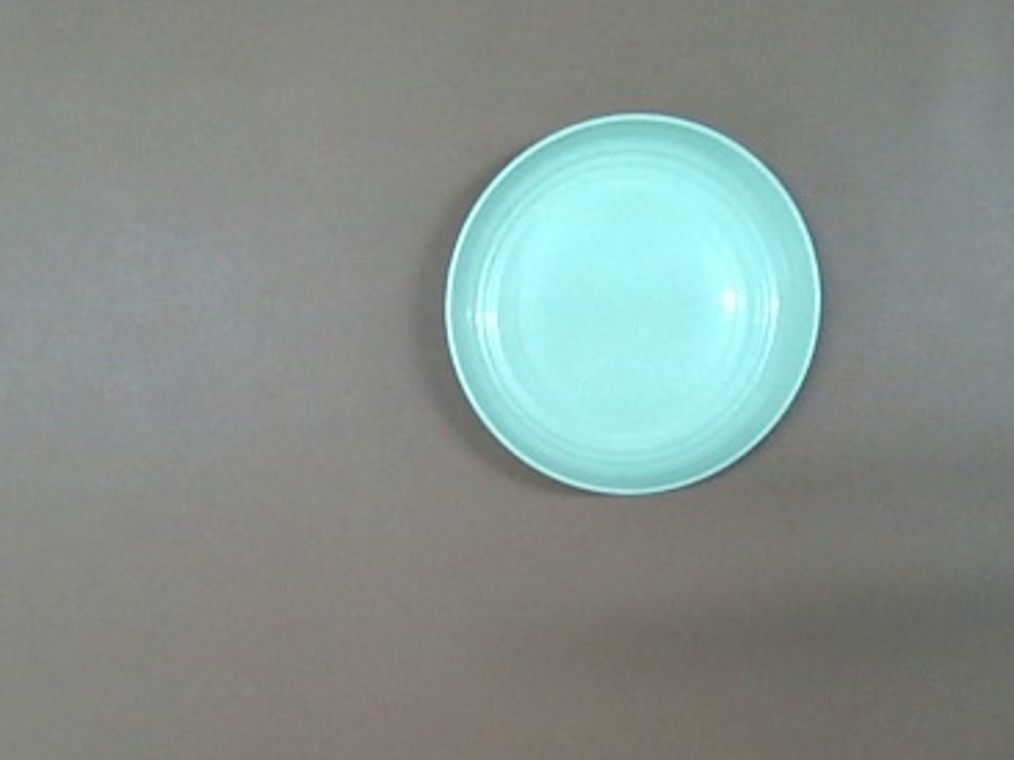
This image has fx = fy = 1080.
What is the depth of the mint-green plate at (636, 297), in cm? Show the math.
Actual span ~ 20.0 cm
Edges: (634, 114), (634, 493)
Span in the image = 493 - 114 = 379 px
Distance from the camera = focal length * actual span / span in the image = 1080 * 20.0 / 379 = 57.0 cm
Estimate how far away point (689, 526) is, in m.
0.613
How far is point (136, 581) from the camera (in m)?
0.625
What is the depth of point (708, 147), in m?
0.560
